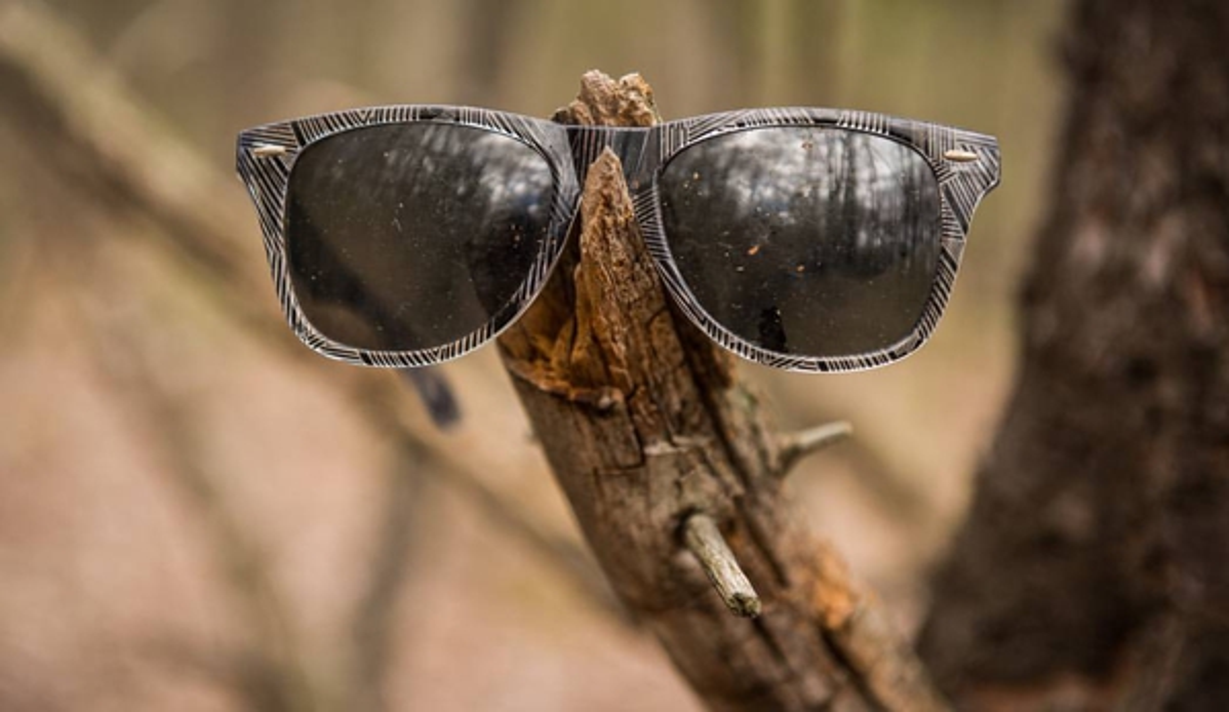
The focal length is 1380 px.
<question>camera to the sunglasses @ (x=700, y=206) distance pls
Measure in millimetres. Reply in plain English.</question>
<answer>Measured from the camera, the sunglasses @ (x=700, y=206) is 267 millimetres away.</answer>
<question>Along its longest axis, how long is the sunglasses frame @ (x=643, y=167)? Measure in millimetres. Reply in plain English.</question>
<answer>In real life, the sunglasses frame @ (x=643, y=167) is about 140 millimetres long.</answer>
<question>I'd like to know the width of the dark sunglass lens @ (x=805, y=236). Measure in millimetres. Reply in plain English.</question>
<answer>The span of the dark sunglass lens @ (x=805, y=236) from edge to edge is 55 millimetres.</answer>
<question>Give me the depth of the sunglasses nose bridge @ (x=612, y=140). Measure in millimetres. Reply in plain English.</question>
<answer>The sunglasses nose bridge @ (x=612, y=140) sits 263 millimetres from the camera.</answer>
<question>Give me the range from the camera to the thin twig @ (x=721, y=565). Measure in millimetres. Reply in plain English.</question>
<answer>From the viewpoint of this photo, the thin twig @ (x=721, y=565) is 253 millimetres away.</answer>
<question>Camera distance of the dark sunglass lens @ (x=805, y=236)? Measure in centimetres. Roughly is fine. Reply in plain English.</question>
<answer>From the lens, the dark sunglass lens @ (x=805, y=236) is about 27 centimetres away.</answer>
